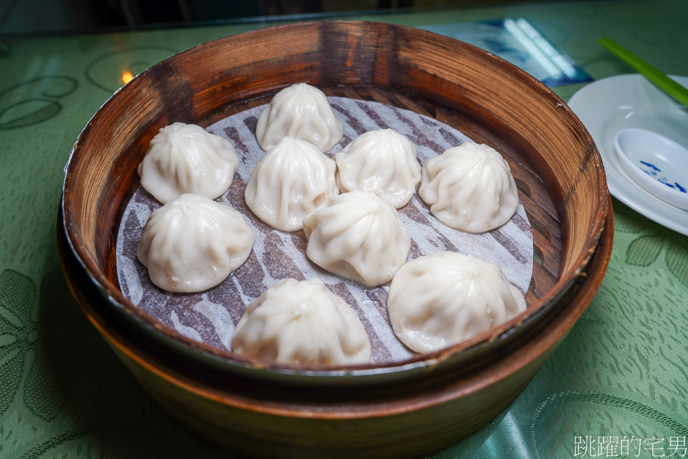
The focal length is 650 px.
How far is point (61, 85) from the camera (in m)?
0.40
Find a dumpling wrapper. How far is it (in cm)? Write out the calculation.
Position in the image: (448, 301)
Endpoints: (387, 310), (517, 289)
Span in the image = sqrt((517 - 387)**2 + (310 - 289)**2) = 132 px
Actual span ~ 5.3 cm
Distance from the camera = focal length * actual span / span in the image = 650 * 5.3 / 132 = 26.1 cm
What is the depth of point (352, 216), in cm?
28.2
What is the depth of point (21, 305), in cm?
29.2
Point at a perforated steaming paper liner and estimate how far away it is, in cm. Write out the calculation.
Position in the image: (290, 248)
Endpoints: (119, 275), (520, 205)
Span in the image = sqrt((520 - 119)**2 + (275 - 205)**2) = 407 px
Actual span ~ 18.2 cm
Distance from the camera = focal length * actual span / span in the image = 650 * 18.2 / 407 = 29.1 cm
